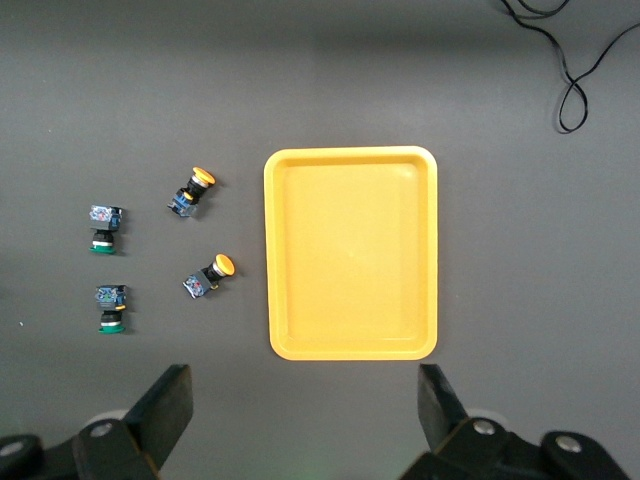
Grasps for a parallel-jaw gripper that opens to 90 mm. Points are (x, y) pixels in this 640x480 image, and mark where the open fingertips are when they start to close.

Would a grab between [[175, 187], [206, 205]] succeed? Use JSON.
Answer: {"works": true}

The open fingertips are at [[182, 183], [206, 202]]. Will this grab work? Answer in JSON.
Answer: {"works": true}

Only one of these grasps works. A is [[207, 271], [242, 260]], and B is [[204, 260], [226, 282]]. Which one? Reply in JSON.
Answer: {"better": "B", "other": "finger_hits_object"}

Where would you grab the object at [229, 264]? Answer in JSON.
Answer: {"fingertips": [[202, 262], [223, 290]]}

